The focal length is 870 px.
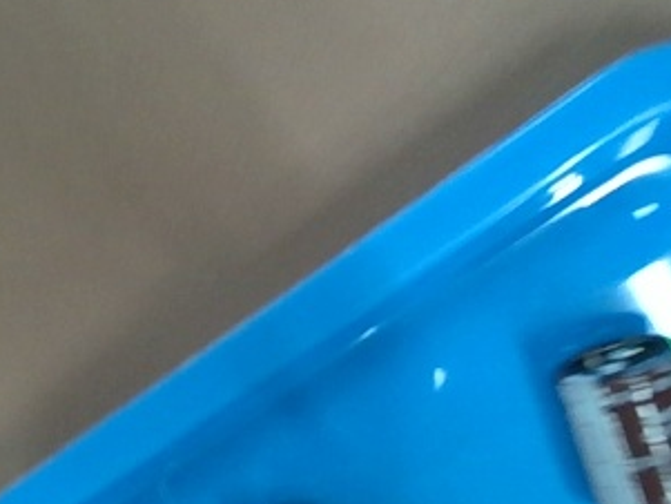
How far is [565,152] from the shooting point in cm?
19.1

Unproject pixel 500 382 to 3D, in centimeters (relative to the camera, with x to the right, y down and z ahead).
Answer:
(4.2, 3.4, 22.9)

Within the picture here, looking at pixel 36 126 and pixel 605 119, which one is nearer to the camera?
pixel 605 119

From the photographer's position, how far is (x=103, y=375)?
0.241 m

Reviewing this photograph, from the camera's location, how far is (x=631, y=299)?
0.736 feet

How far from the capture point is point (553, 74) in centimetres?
22.1

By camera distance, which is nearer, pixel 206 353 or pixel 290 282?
pixel 206 353

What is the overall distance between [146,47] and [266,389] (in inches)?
3.74

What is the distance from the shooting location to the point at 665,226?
221 millimetres

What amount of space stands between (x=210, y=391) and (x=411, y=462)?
0.064 m

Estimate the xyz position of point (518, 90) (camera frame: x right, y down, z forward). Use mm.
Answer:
(44, -39, 222)

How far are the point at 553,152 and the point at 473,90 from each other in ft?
0.129

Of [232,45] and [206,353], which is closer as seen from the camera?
[206,353]

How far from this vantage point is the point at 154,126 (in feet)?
0.756

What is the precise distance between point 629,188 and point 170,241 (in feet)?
0.381

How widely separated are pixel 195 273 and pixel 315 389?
0.045 meters

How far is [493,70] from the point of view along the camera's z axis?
22.2 centimetres

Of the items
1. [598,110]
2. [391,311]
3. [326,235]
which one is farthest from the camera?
[326,235]

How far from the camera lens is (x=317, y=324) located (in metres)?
0.199

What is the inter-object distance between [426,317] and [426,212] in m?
0.043

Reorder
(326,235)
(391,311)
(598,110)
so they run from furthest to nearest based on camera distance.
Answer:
(326,235), (391,311), (598,110)

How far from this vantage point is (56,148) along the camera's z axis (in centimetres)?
23.3

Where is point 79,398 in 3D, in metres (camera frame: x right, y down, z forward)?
(-0.074, 0.042, 0.242)
